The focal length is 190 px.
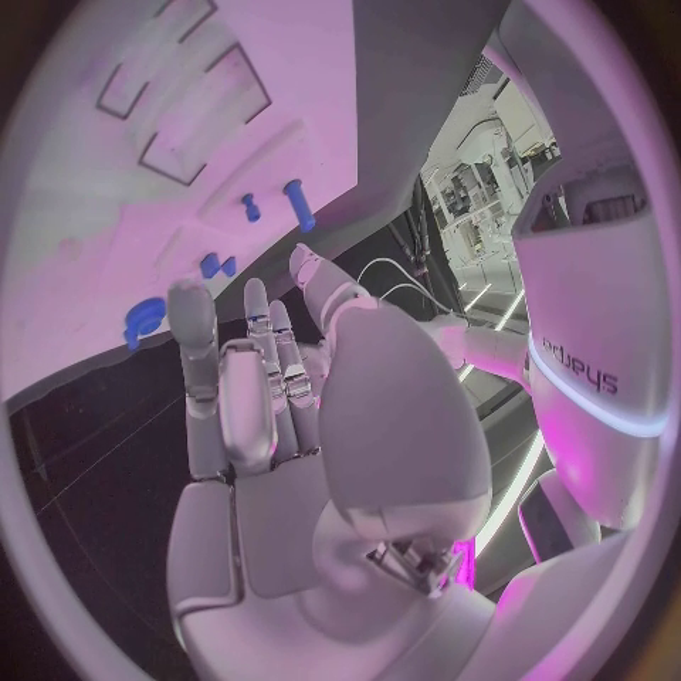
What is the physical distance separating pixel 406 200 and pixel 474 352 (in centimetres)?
40.5

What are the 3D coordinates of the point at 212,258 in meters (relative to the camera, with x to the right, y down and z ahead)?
(-0.140, -0.074, 0.185)

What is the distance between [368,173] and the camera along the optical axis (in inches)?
9.54

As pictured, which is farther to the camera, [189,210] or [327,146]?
[327,146]

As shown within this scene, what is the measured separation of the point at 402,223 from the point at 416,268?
0.531ft

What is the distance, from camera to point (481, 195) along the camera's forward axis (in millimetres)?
2379

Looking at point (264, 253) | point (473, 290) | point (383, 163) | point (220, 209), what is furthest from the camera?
point (473, 290)

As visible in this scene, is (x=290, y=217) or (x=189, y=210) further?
(x=290, y=217)

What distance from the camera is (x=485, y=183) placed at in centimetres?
219.4

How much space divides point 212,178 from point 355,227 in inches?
16.91

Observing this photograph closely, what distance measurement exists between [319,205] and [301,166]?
0.104 meters

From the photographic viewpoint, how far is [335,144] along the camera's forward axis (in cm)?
15.2

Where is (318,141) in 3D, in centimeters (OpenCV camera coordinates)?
(-1.4, -14.5, 13.7)

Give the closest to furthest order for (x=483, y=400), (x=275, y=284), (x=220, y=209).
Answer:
(x=220, y=209) < (x=275, y=284) < (x=483, y=400)

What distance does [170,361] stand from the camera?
649mm

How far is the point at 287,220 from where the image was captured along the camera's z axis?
24.2 cm

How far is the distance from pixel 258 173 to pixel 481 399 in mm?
4178

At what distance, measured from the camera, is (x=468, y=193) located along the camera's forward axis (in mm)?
2575

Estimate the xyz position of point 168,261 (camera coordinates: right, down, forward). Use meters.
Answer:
(-0.169, -0.064, 0.145)

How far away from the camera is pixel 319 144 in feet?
0.466

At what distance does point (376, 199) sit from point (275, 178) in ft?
0.936

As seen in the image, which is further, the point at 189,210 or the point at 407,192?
the point at 407,192

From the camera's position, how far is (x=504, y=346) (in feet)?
1.095
